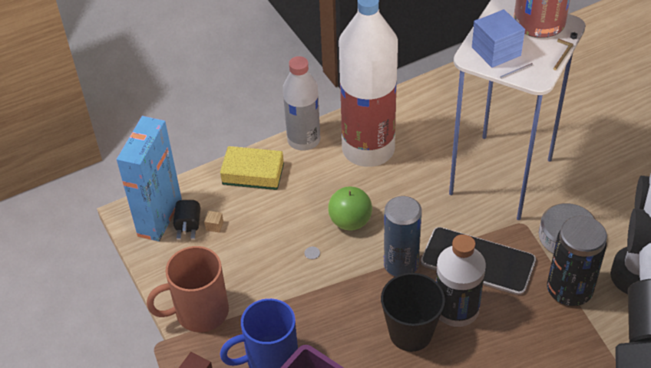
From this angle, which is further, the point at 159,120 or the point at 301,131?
the point at 301,131

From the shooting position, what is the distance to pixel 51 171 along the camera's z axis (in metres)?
2.58

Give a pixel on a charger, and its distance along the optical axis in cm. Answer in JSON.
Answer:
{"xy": [186, 217], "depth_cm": 160.2}

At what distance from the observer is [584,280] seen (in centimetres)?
145.7

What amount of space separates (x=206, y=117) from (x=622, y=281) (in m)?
1.47

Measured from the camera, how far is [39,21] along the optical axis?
7.435ft

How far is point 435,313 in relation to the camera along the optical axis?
1.46 meters

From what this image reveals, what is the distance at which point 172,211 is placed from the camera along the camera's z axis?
1.64 meters

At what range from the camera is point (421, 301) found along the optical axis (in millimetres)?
1481

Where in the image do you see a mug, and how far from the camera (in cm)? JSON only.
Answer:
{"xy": [265, 328], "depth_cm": 147.5}

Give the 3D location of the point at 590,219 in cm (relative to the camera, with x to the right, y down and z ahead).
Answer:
(36.8, 5.0, 144.4)

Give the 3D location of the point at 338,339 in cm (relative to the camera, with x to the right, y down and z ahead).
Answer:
(1.8, 22.2, 148.8)

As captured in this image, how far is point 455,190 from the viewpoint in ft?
5.46

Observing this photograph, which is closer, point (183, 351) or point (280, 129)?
point (183, 351)

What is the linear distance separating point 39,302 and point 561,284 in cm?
133.2

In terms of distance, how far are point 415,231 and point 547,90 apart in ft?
0.89

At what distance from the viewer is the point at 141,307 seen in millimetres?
2346

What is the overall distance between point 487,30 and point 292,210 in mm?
441
